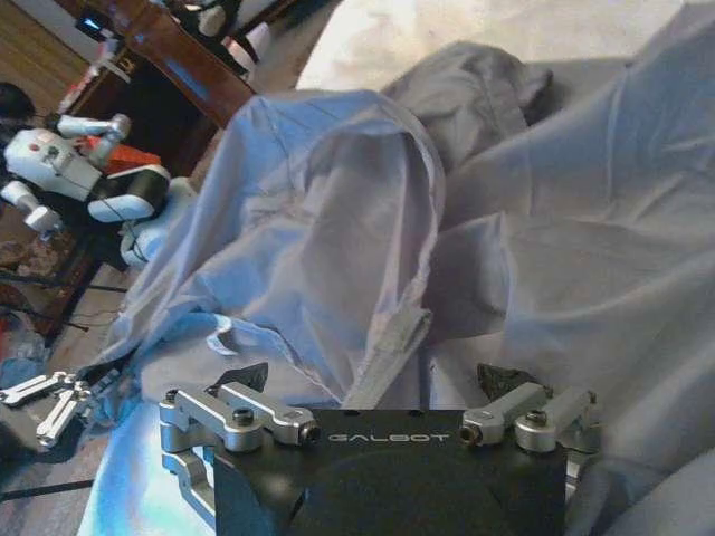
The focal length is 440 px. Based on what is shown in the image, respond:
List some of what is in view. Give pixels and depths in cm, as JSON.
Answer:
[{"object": "clothes", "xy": [336, 213], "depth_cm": 30.7}]

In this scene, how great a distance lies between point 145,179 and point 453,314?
7.349 ft

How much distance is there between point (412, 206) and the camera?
0.917 ft

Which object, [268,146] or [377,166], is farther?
[268,146]

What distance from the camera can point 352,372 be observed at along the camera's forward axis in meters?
0.283

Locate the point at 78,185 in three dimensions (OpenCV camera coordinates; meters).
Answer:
(-1.390, -0.436, 2.210)

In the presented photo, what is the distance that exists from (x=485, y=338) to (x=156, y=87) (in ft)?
11.259

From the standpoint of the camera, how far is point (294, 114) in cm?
37.9

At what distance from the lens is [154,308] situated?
420mm

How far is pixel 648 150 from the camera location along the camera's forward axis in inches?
8.36

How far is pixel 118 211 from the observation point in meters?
2.203

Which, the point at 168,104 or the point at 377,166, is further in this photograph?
the point at 168,104

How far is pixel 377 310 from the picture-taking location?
0.922 feet

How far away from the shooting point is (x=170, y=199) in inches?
89.30

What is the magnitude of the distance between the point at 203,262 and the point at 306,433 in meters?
0.315

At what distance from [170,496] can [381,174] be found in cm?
30.4

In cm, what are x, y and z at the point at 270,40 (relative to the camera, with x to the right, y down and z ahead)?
(-70.6, -202.5, 380.8)

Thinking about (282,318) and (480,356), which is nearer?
(480,356)
